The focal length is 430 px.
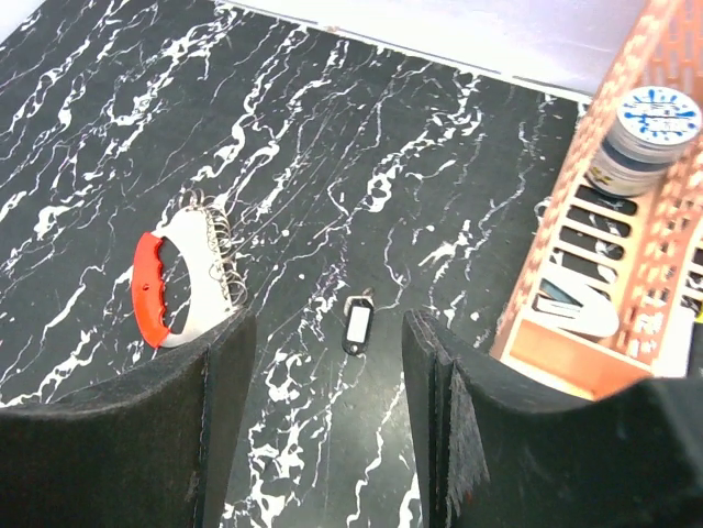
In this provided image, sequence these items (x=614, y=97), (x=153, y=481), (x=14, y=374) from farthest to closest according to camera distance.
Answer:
(x=14, y=374) → (x=614, y=97) → (x=153, y=481)

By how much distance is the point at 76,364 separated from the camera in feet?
1.257

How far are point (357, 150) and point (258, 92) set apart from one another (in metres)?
0.143

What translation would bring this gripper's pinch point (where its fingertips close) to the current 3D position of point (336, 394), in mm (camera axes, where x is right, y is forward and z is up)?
(-5, 200, -85)

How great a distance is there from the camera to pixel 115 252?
1.393 feet

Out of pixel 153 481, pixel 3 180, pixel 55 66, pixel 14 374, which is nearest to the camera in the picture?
pixel 153 481

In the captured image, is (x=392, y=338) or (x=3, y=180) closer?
(x=392, y=338)

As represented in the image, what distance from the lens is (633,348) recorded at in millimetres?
299

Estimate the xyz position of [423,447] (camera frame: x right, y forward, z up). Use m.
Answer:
(0.019, 0.114, -0.047)

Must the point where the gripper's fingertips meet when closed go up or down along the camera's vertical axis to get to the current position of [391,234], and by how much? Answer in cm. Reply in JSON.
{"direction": "up", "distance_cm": 4.7}

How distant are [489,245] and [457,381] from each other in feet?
1.053

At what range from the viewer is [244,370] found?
5.00 inches

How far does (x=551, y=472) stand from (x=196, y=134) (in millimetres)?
494

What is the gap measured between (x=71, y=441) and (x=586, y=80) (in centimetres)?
52.2

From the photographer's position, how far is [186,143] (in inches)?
18.49

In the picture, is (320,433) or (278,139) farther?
(278,139)

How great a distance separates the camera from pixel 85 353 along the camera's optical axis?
0.386m

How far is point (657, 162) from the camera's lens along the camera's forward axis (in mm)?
334

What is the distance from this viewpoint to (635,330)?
307mm

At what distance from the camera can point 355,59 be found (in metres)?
0.492

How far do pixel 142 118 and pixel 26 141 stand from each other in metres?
0.140

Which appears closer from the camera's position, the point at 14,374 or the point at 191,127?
the point at 14,374

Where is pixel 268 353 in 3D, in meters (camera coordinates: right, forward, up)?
(-0.071, 0.369, -0.073)

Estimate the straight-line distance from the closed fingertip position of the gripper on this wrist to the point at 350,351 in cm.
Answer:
21.8

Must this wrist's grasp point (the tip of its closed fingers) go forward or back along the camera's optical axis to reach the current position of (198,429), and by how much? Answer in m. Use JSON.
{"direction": "back", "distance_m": 0.064}

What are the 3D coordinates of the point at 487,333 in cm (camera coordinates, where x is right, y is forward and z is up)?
(11.1, 35.6, -5.4)

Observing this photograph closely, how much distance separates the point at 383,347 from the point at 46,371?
0.993 feet
